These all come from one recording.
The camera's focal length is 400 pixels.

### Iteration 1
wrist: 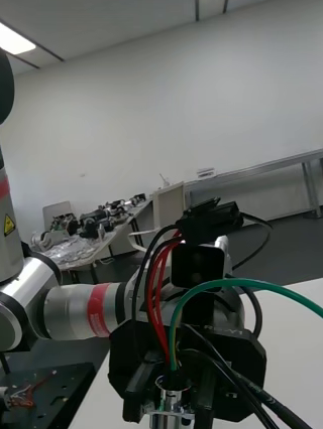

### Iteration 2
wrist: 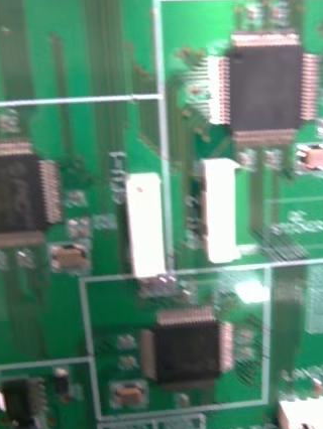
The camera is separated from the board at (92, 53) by 0.05 m.
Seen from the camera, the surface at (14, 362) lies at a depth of 0.06 m.
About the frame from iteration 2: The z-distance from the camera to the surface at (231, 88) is 0.05 m.
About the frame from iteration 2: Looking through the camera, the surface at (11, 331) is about 0.06 m away.
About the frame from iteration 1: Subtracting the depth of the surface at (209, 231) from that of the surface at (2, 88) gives 0.11 m.
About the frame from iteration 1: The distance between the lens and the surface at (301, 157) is 4.46 m.
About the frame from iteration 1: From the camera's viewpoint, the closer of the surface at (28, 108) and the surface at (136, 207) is the surface at (136, 207).
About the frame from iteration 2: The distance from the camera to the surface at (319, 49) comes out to 0.05 m.
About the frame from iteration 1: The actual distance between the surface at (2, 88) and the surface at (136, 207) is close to 3.89 m.
